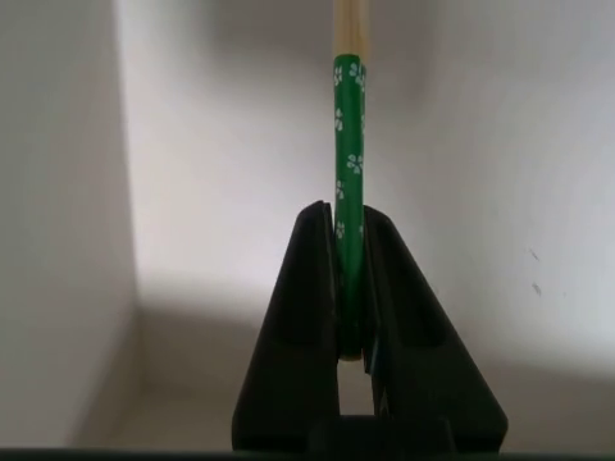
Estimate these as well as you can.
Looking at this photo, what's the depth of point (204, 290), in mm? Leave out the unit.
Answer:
229
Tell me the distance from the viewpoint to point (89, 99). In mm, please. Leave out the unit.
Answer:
165
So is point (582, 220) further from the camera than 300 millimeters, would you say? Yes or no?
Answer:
no
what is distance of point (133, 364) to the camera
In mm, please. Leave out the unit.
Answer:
236
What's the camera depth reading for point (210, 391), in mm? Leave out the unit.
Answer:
256
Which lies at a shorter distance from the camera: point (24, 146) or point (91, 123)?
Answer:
point (24, 146)
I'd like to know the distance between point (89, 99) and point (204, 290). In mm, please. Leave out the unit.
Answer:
110
